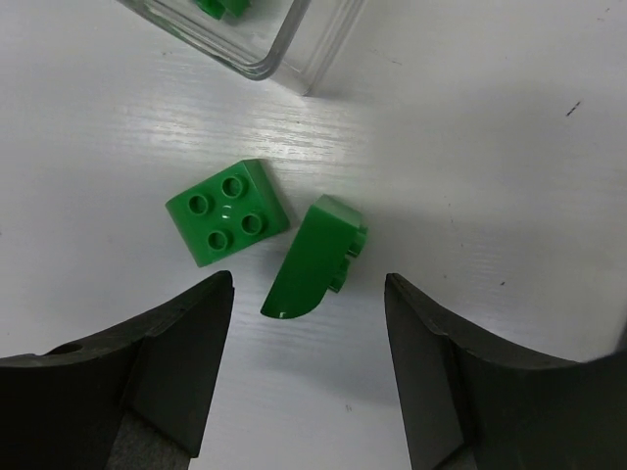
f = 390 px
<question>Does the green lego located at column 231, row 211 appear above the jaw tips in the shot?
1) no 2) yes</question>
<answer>2</answer>
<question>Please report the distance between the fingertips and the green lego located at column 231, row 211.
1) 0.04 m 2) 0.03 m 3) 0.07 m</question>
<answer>1</answer>
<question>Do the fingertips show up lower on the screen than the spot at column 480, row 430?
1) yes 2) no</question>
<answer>2</answer>
